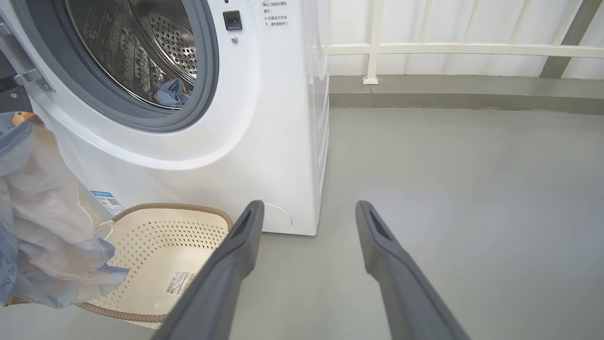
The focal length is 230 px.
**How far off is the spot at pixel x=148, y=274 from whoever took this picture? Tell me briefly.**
That's 51.8 cm.

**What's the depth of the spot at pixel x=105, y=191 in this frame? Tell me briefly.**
The depth is 54.5 cm.

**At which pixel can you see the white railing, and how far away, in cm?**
x=448, y=49, 92.8 cm

